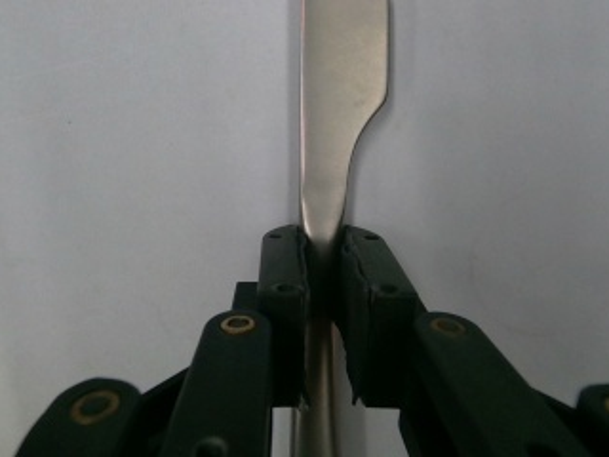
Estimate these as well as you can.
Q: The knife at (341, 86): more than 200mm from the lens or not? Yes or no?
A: No
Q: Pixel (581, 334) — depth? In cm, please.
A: The depth is 11.4cm.
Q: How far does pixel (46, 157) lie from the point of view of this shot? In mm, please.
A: Maybe 103mm.
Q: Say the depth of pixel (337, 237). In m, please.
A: The camera is 0.087m from pixel (337, 237).
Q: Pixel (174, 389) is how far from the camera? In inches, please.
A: Roughly 2.5in.
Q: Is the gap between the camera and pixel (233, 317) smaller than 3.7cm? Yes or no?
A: No
